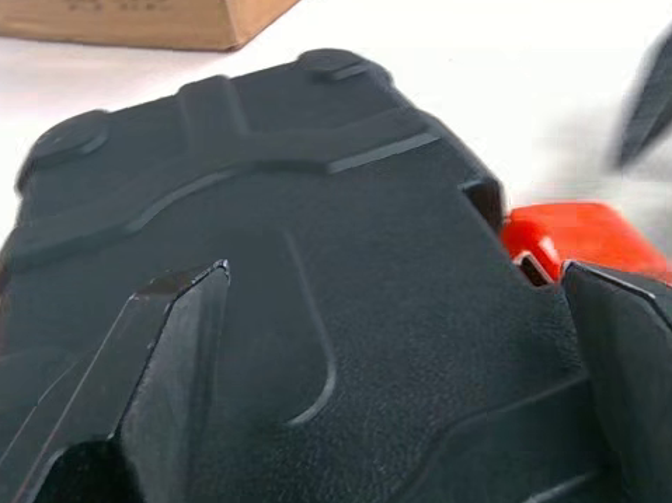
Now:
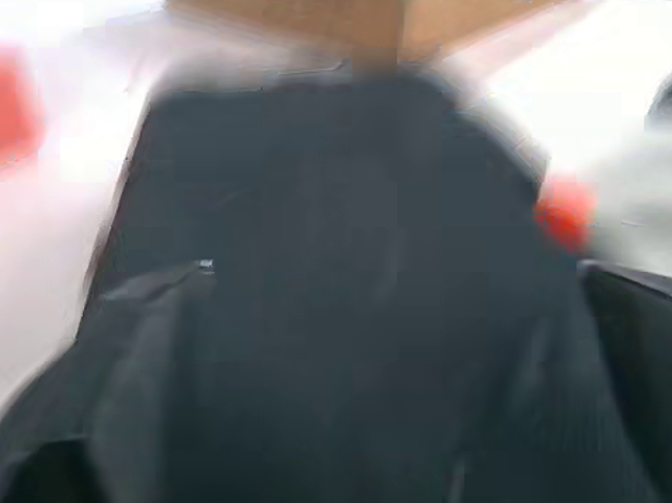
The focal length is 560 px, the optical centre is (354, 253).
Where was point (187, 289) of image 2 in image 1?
on the gripper
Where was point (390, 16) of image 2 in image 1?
out of view
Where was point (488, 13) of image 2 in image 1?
out of view
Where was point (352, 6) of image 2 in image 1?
out of view
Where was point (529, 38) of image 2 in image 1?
out of view
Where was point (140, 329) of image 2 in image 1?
on the gripper
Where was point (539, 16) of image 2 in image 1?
out of view
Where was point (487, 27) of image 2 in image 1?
out of view
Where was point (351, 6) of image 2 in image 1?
out of view
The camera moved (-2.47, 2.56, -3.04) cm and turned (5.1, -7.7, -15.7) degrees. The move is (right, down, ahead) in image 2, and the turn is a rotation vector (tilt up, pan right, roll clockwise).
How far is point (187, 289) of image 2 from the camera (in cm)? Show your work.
Match in image 1: it moves with the camera, so can't triangulate
Depth ≈ 8.9 cm
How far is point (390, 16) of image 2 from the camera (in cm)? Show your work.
Match in image 1: out of view, so can't triangulate
Depth ≈ 39.3 cm
